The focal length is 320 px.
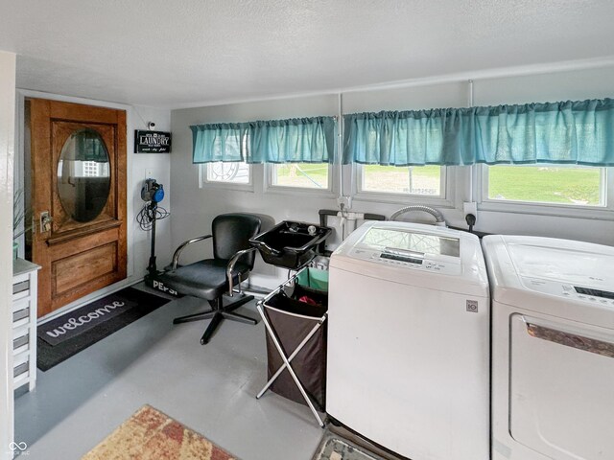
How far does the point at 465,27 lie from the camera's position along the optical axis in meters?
1.35

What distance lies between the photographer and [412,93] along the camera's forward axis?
2.48 meters

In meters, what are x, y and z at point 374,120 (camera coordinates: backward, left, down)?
(-2.55, -0.54, -0.87)

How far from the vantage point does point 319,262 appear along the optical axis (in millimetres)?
2984

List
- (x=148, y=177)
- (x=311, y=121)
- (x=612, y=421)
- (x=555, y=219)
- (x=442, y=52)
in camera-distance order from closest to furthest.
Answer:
(x=612, y=421), (x=442, y=52), (x=555, y=219), (x=311, y=121), (x=148, y=177)

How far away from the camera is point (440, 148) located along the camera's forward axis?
7.71 ft

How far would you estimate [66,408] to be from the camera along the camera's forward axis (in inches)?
73.3

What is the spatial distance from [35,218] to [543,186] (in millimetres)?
3888

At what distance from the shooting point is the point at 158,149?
12.0 feet

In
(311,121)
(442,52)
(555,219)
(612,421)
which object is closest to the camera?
(612,421)

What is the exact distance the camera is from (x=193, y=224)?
3760 mm

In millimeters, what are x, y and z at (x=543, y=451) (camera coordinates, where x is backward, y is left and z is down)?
(-1237, -908, 853)

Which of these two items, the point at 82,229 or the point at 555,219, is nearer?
the point at 555,219

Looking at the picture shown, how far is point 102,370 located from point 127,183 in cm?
195

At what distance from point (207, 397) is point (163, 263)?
2.36 meters

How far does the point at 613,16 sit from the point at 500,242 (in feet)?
3.51

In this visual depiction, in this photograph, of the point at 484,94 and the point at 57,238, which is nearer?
the point at 484,94

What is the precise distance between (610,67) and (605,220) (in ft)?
3.00

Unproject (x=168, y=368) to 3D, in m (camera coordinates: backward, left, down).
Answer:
(-2.26, 0.97, 0.97)

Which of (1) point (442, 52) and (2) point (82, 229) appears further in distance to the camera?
(2) point (82, 229)

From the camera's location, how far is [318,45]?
1.56 metres

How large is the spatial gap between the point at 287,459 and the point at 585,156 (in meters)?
2.42

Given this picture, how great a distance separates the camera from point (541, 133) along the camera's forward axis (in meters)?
2.05
